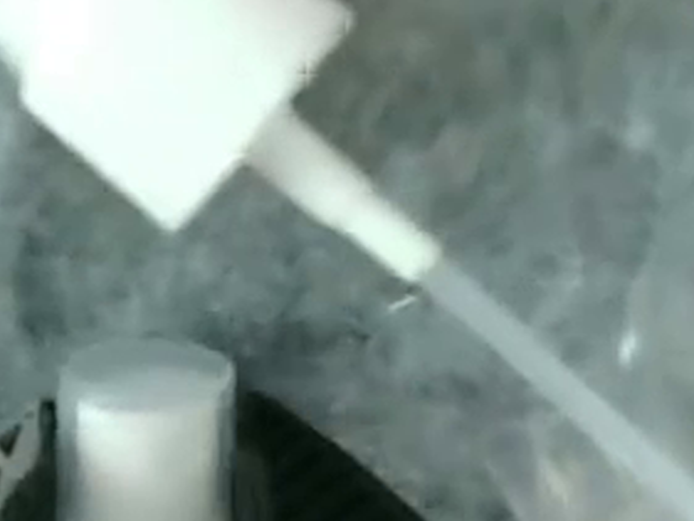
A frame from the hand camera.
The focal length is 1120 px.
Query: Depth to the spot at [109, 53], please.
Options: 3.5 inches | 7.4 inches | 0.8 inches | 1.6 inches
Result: 3.5 inches
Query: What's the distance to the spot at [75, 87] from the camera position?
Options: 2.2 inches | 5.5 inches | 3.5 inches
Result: 3.5 inches
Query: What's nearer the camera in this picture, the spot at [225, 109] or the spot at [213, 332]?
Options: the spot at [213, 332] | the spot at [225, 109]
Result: the spot at [225, 109]
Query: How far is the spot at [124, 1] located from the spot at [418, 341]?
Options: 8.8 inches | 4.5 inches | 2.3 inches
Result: 2.3 inches
